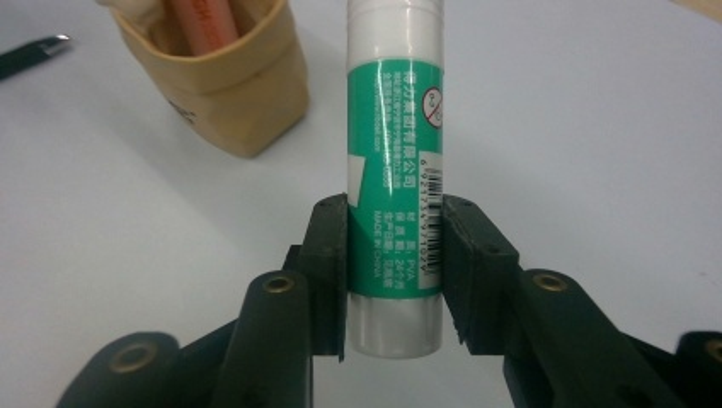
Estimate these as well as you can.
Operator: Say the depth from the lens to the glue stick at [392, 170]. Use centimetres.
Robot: Measured from the camera, the glue stick at [392, 170] is 7.7 centimetres away.
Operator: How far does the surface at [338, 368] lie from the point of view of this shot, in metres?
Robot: In this image, the depth of the surface at [338, 368] is roughly 0.165 metres.
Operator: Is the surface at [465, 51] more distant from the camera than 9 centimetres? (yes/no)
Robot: Yes
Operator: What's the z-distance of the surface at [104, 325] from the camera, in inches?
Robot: The distance between the lens and the surface at [104, 325] is 6.8 inches.
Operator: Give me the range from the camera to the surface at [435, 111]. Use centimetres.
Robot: In camera coordinates, the surface at [435, 111] has a depth of 8.0 centimetres.
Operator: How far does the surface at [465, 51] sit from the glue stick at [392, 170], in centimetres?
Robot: A string stretched from the glue stick at [392, 170] to the surface at [465, 51] would measure 18.8 centimetres.
